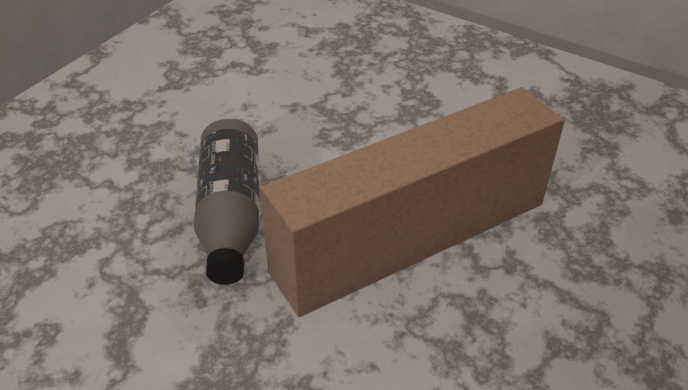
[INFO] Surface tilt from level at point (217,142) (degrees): 17
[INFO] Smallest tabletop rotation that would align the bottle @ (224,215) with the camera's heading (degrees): 5
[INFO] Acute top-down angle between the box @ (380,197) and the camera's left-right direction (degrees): 30
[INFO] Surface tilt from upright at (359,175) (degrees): 90
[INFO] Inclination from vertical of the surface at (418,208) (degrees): 0
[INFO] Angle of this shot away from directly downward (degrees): 46
